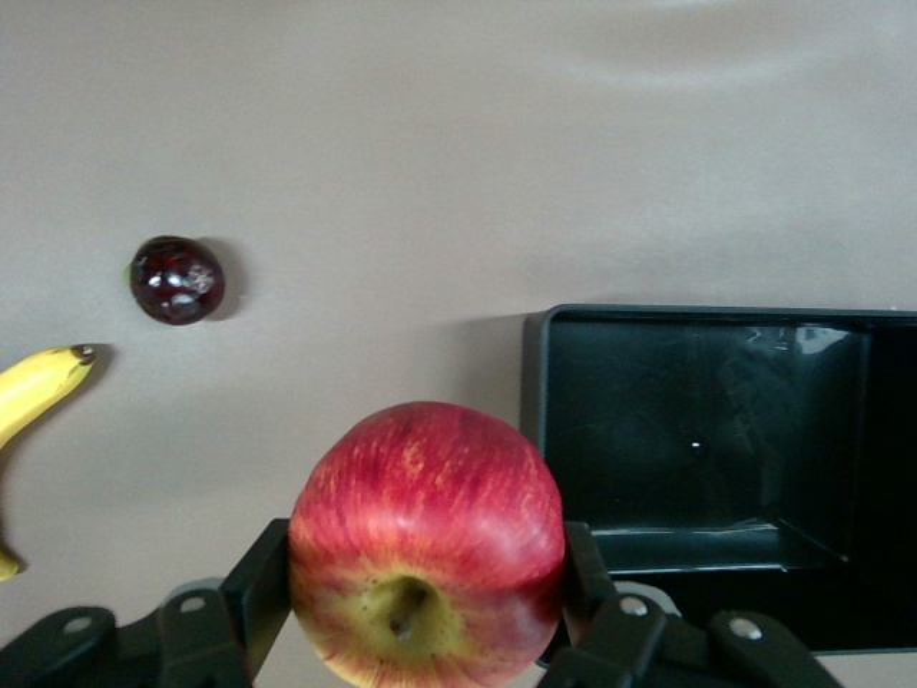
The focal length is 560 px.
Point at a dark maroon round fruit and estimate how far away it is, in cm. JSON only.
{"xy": [176, 280], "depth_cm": 36.8}
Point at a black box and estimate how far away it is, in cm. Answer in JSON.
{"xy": [715, 314], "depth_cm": 38.8}
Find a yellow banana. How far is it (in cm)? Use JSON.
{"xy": [36, 402], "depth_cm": 38.6}
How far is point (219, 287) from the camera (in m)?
0.390
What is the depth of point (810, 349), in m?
0.465
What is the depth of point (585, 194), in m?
0.434
